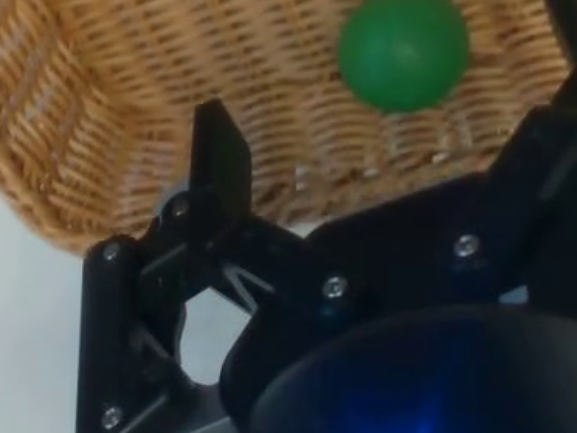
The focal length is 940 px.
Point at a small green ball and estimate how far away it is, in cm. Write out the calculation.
Location: (405, 53)
Endpoints: (338, 48), (469, 48)
Size in pixels = 469 - 338 = 131 px
True size ~ 4.3 cm
Distance from the camera = focal length * true size / size in pixels = 940 * 4.3 / 131 = 30.9 cm
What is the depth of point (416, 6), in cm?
30.8
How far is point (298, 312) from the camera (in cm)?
14.0
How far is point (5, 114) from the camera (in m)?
0.330
